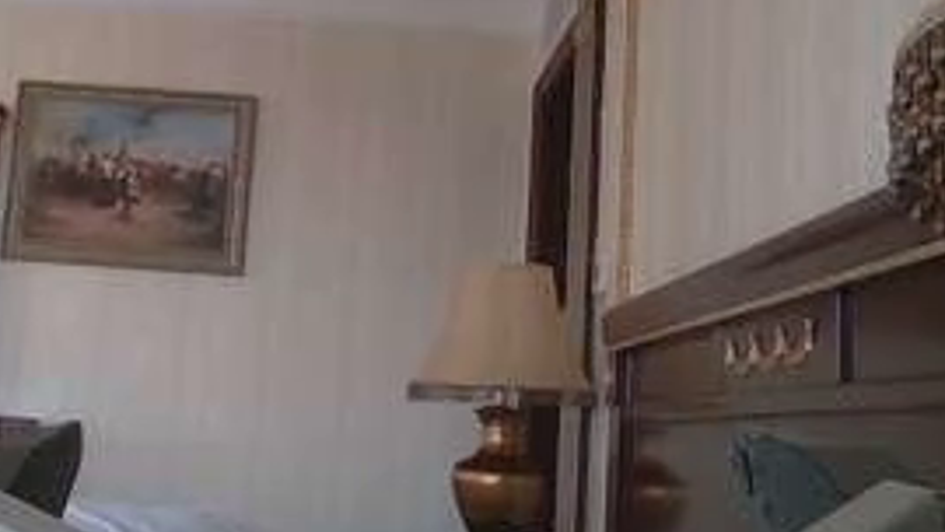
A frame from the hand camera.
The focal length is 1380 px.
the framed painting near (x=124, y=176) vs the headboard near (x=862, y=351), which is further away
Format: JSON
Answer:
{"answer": "framed painting"}
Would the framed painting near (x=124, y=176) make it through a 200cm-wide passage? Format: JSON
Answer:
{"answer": true}
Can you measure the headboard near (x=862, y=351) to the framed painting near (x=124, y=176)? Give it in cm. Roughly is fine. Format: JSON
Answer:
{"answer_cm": 332}
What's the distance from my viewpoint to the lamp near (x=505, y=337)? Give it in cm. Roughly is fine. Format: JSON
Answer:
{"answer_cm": 308}
